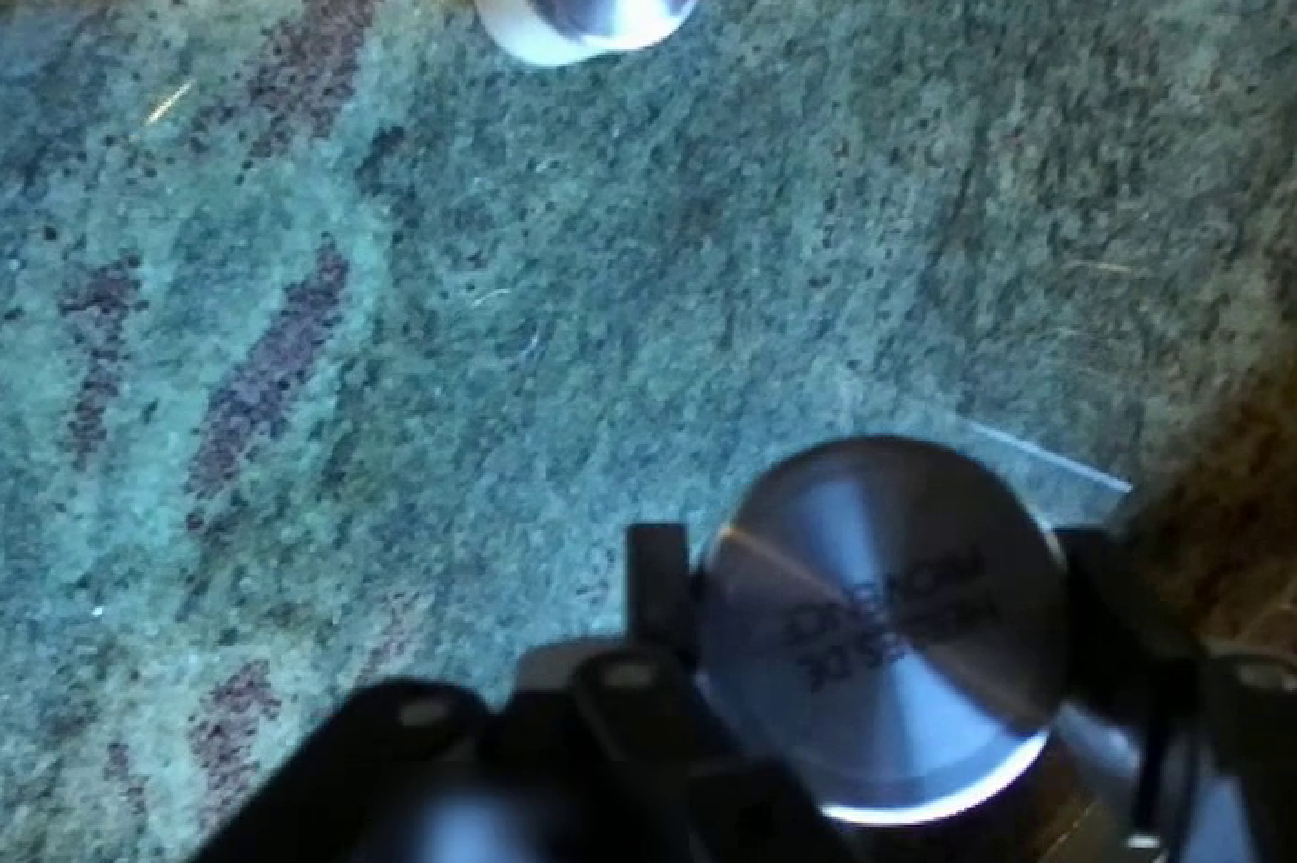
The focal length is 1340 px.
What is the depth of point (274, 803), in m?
0.105
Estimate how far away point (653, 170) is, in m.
0.403
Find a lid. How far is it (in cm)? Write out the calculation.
Pixel: (886, 599)
Opposite edges: (881, 437), (881, 822)
Size in the image = 822 − 437 = 385 px
Real size ≈ 4.3 cm
Depth = focal length × real size / size in the image = 1340 × 4.3 / 385 = 15.0 cm
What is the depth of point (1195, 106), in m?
0.442
